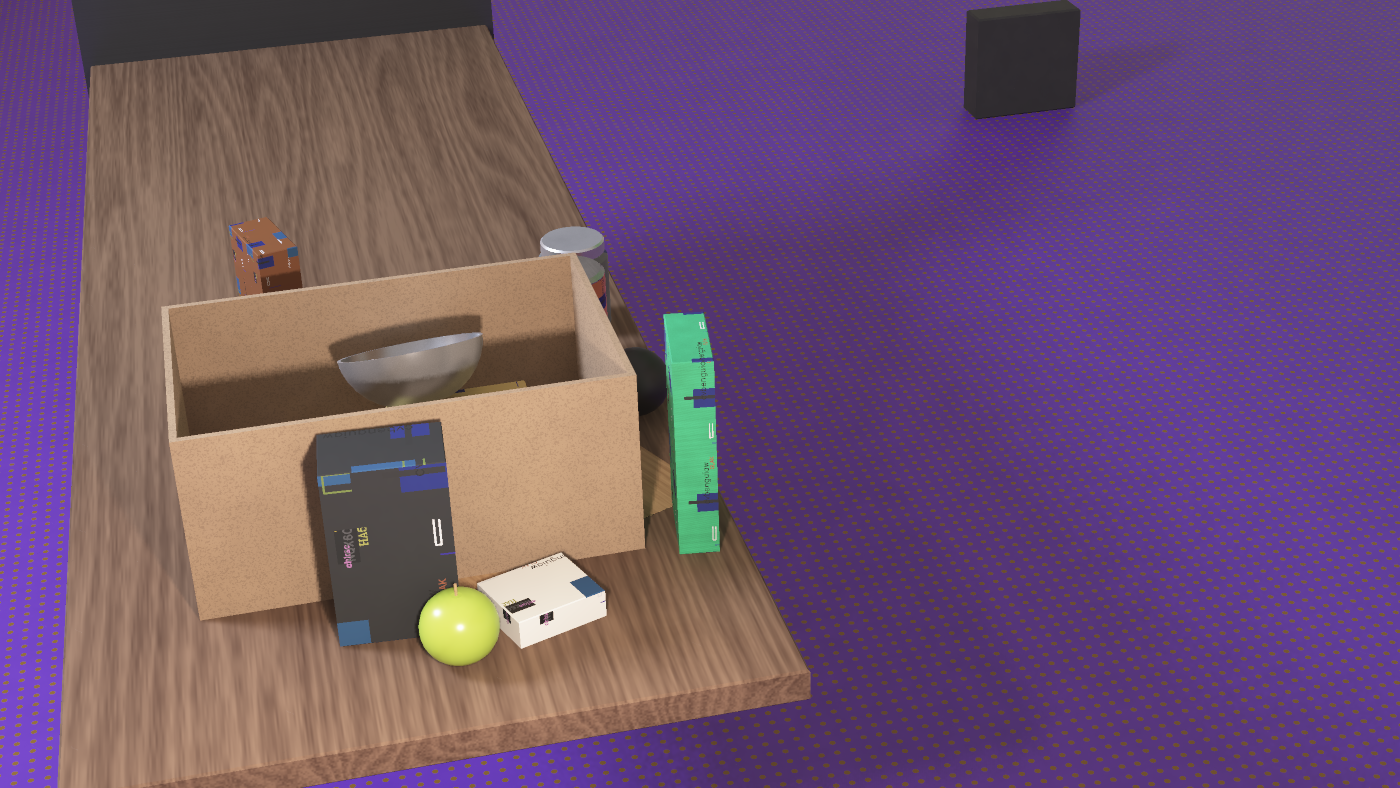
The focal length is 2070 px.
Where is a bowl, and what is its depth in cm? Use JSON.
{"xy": [414, 369], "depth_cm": 179.0}
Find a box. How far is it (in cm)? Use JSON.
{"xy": [544, 599], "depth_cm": 168.6}
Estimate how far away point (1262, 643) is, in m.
2.874
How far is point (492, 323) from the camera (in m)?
1.946
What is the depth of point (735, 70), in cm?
504.0
